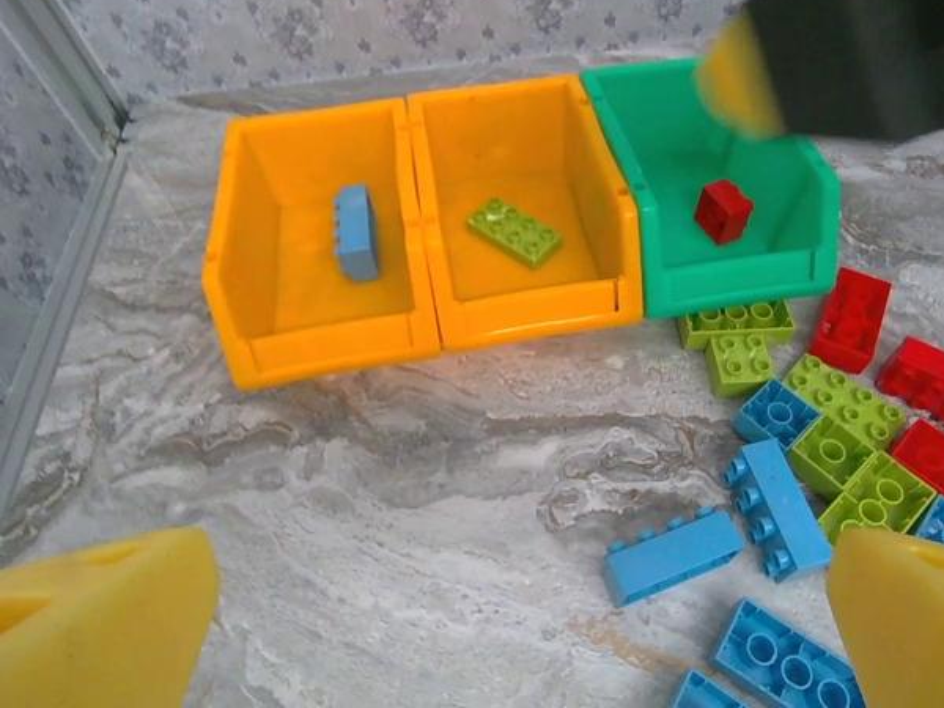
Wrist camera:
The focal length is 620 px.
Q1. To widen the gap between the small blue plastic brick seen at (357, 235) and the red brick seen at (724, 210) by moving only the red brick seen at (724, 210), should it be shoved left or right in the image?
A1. Right

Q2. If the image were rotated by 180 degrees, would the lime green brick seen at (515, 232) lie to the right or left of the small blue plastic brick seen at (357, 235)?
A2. Left

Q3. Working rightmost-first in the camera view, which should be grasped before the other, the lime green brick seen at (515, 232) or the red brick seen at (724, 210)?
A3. The red brick

